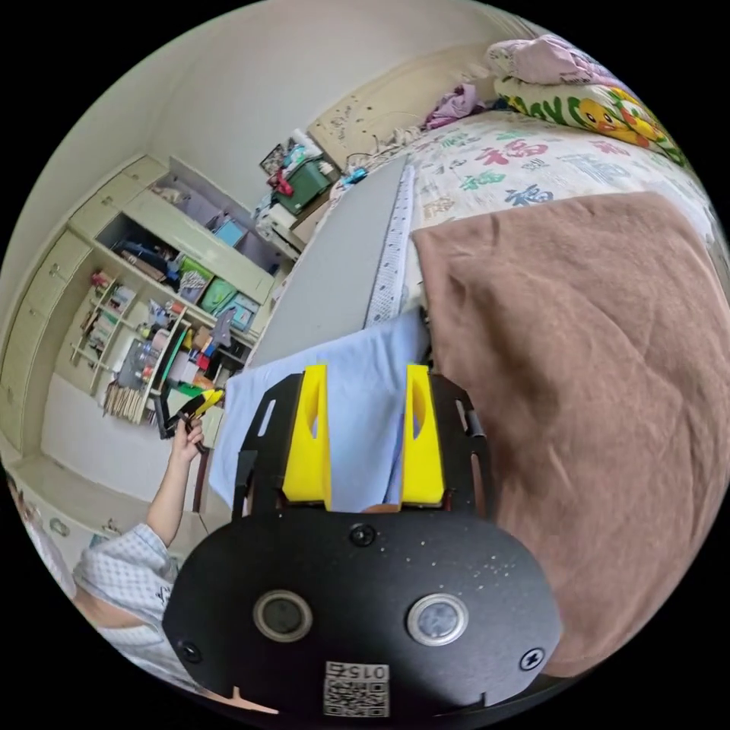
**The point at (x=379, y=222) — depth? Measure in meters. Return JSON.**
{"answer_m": 0.77}

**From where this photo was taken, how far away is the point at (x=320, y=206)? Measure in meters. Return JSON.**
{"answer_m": 2.07}

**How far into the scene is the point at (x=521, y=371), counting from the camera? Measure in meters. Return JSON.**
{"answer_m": 0.19}

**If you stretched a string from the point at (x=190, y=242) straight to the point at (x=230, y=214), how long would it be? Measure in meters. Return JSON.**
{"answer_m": 1.00}

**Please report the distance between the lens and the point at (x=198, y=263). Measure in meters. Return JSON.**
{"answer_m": 2.50}

